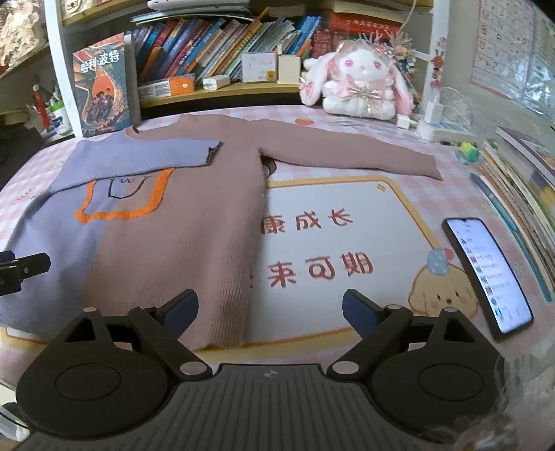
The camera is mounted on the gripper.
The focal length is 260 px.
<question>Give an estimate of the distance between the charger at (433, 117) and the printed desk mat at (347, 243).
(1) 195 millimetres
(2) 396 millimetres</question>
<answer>2</answer>
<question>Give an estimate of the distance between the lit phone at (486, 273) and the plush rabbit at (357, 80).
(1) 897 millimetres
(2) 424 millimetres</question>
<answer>2</answer>
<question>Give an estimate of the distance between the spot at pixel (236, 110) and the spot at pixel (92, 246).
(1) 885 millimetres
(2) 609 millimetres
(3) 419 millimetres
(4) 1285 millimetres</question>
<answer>3</answer>
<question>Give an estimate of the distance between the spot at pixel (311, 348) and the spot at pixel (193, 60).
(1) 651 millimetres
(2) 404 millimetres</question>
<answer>1</answer>
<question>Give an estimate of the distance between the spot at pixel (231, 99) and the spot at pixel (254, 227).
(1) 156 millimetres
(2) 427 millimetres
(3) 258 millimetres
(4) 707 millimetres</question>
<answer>2</answer>
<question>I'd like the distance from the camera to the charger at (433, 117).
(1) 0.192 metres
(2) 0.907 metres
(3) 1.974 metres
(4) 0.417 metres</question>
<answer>4</answer>
